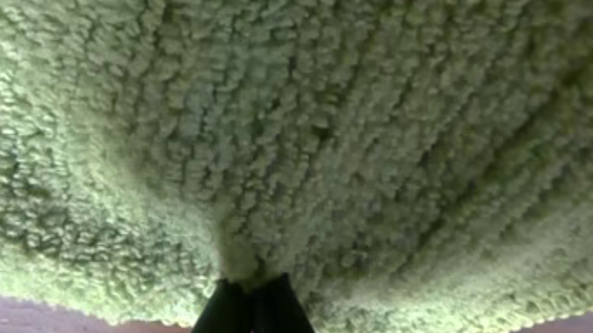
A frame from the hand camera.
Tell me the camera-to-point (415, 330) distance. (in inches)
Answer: 4.6 inches
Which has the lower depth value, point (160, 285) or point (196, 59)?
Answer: point (196, 59)
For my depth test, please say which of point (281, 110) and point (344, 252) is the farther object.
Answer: point (344, 252)
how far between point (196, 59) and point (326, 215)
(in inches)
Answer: 1.4 inches
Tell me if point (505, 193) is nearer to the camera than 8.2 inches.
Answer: yes
